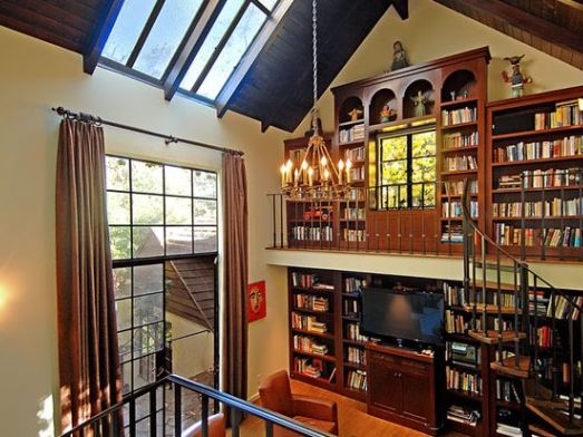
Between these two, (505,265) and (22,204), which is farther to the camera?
(505,265)

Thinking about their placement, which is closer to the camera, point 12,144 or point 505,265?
point 12,144

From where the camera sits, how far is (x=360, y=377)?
5.84 m

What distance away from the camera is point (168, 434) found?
175 inches

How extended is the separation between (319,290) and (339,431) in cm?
211

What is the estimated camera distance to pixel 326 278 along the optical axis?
250 inches

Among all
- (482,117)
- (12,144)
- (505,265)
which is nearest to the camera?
(12,144)

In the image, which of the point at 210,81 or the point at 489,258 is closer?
the point at 489,258

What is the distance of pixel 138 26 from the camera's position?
12.9ft

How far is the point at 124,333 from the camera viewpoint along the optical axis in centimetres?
408

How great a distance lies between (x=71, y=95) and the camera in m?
3.63

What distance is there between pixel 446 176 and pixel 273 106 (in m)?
2.83

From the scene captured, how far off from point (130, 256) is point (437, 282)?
4.07 meters

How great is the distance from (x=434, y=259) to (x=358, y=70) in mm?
3507

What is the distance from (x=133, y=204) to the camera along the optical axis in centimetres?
421

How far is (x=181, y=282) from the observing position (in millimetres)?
4771

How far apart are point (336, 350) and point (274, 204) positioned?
2.63 metres

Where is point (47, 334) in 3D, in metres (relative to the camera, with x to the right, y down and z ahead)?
(-2.34, 1.12, 3.41)

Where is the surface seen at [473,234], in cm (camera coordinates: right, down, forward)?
(181, 16, 368)

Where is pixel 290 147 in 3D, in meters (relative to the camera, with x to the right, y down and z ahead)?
(-0.02, -1.26, 6.49)

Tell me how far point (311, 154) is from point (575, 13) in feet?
7.86

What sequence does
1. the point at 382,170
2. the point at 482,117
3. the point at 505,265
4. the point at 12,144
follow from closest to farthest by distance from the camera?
1. the point at 12,144
2. the point at 505,265
3. the point at 482,117
4. the point at 382,170

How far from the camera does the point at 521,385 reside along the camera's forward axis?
387cm
